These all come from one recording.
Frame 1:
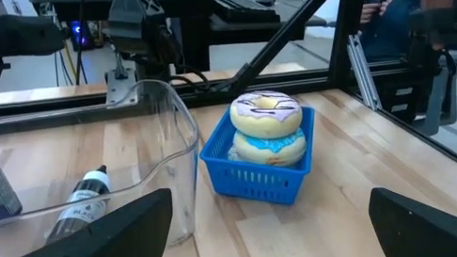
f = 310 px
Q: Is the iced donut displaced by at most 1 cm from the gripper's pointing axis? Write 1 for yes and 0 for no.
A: 0
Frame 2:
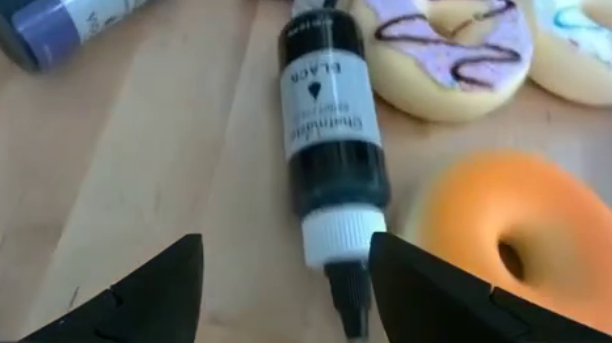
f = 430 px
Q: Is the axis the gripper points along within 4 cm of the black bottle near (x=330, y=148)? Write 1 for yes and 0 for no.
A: 1
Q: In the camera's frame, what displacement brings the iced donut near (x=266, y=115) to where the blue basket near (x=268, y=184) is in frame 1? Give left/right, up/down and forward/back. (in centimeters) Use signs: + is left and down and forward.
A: [-0.2, 7.2, -0.4]
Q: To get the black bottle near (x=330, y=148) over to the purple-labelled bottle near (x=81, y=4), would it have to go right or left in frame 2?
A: left
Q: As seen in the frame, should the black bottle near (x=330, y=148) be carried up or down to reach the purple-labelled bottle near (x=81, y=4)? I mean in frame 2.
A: up
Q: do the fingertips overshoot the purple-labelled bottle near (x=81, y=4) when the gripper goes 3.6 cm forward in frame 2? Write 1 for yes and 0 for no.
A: 0
